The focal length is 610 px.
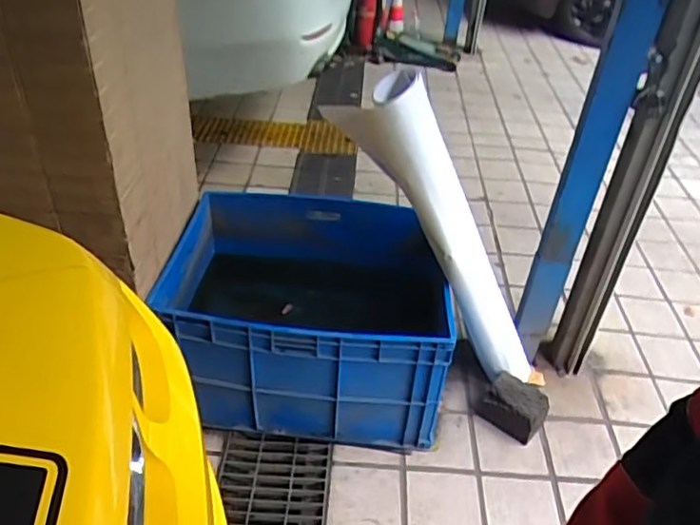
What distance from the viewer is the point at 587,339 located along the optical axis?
6.650 feet

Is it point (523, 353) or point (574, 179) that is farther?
point (523, 353)

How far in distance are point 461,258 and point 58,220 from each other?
108.2 centimetres

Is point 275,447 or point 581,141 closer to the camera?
point 581,141

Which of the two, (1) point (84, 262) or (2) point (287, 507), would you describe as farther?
(2) point (287, 507)

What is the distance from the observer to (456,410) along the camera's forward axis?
76.72 inches

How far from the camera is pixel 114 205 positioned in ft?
4.89

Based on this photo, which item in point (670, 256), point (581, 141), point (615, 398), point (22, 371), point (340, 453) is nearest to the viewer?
point (22, 371)

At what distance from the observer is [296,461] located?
1.81 metres

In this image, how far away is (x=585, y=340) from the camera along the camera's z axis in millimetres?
2017

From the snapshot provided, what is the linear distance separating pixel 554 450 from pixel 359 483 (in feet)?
1.95

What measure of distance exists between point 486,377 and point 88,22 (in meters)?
1.46

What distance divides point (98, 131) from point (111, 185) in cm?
13.3

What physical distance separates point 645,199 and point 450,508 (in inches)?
39.52

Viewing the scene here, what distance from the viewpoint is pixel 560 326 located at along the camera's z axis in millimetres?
2054

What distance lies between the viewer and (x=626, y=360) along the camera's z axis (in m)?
2.21

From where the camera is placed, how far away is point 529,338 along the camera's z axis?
2038 millimetres

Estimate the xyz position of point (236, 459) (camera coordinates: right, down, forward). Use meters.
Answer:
(-0.336, 0.584, 1.818)

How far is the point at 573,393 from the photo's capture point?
78.95 inches

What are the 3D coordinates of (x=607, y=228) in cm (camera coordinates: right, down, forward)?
(74.7, -9.8, 178.4)

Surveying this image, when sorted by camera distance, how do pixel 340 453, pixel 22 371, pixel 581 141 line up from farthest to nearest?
1. pixel 340 453
2. pixel 581 141
3. pixel 22 371

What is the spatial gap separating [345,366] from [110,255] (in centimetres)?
65.7

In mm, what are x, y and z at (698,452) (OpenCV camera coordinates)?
(169, 92, 298)
